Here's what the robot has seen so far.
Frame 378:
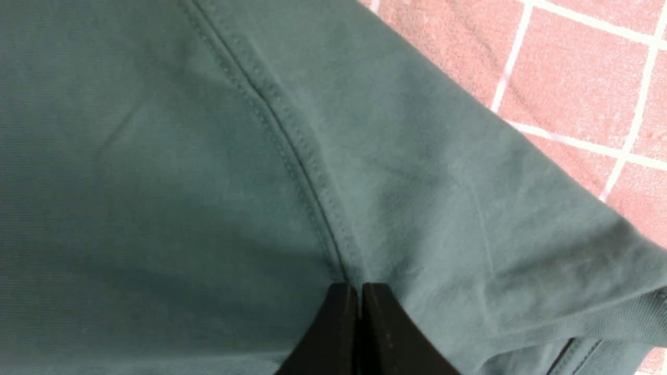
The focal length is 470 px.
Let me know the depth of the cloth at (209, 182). About 0.135 m.
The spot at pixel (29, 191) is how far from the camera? Depth: 0.130 m.
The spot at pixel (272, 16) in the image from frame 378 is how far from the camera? Roughly 0.134 m from the viewpoint.
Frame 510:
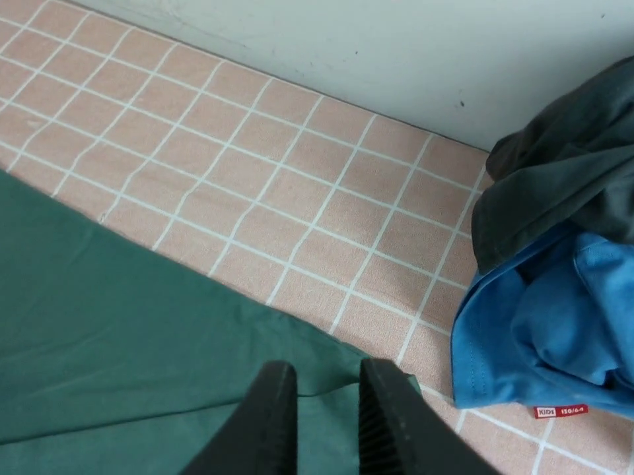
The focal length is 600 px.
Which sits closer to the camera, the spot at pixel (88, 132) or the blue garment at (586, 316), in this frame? Looks like the blue garment at (586, 316).
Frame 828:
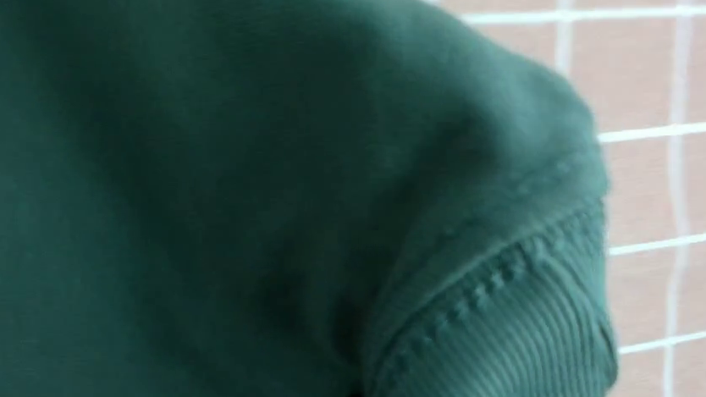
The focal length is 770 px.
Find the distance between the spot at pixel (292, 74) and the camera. 0.145 m from the camera.
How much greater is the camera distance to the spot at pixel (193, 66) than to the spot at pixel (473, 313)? Roughly 0.063 m farther from the camera.
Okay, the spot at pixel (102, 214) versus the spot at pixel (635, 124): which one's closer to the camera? It looks like the spot at pixel (102, 214) is nearer.
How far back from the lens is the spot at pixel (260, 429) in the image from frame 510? About 0.087 m.
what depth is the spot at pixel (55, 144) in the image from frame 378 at 0.130 m from the camera.
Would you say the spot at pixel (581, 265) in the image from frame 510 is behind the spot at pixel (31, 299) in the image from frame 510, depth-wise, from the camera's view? No.
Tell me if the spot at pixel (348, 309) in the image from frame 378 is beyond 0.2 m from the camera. No.
